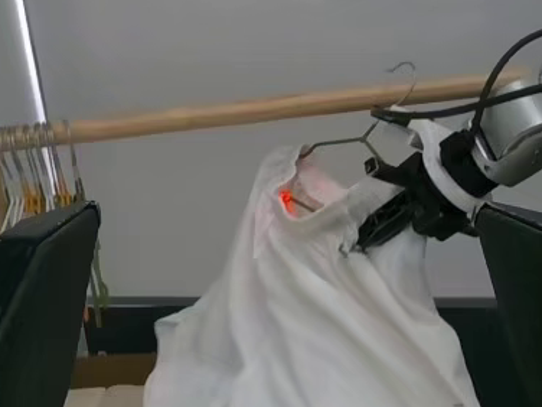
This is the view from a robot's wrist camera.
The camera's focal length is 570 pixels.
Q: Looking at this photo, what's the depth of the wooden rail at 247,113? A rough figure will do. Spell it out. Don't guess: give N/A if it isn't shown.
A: six hundred nine millimetres
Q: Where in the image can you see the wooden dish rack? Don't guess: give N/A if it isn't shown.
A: N/A
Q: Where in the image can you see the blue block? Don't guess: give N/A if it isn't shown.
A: N/A
